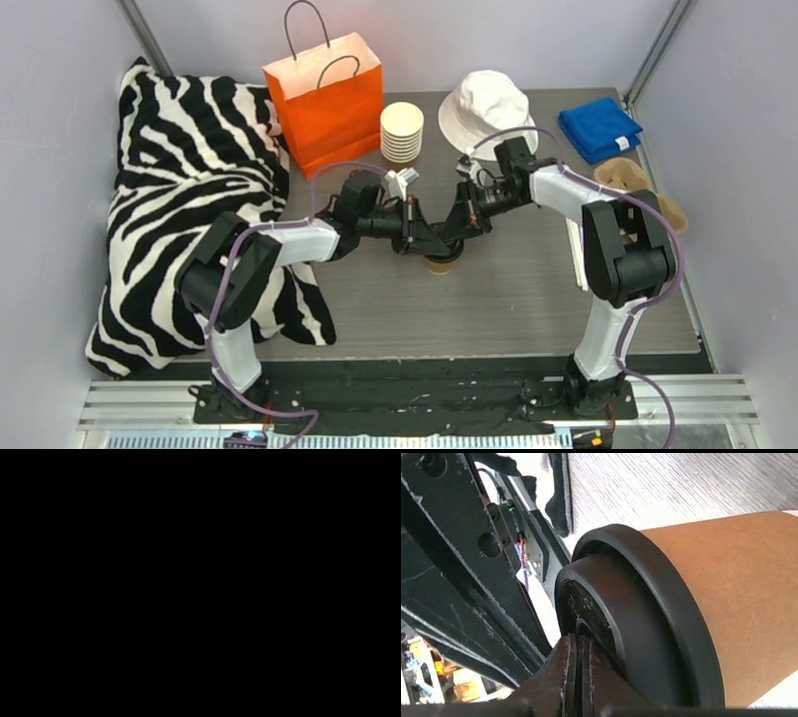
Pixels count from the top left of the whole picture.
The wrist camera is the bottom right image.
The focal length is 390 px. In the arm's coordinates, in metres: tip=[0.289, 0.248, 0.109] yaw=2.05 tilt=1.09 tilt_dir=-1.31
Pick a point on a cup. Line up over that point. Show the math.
Cup: pixel (757, 600)
Going straight down, the gripper lands at: (773, 573)
Error right in the image ≈ 0.035 m (measured in the arm's xy plane; from this camera angle, the point appears left of the landing spot)
Error up in the image ≈ 0.033 m (measured in the arm's xy plane; from this camera angle, the point appears below the landing spot)
Image right, in the arm's axes = (cos(yaw), sin(yaw)) = (cos(2.05), sin(2.05)) = (-0.461, 0.887)
Image up, in the arm's axes = (-sin(yaw), cos(yaw)) = (-0.887, -0.461)
Move = error right × image right + error up × image up = 0.035 × (-0.461, 0.887) + 0.033 × (-0.887, -0.461) = (-0.045, 0.016) m
Target = tip + move = (0.289, 0.248) + (-0.045, 0.016) = (0.244, 0.264) m
Distance to move = √((-0.045)² + 0.016²) = 0.048 m
Lined up already (within 0.02 m)? 0.048 ≥ 0.02, so no
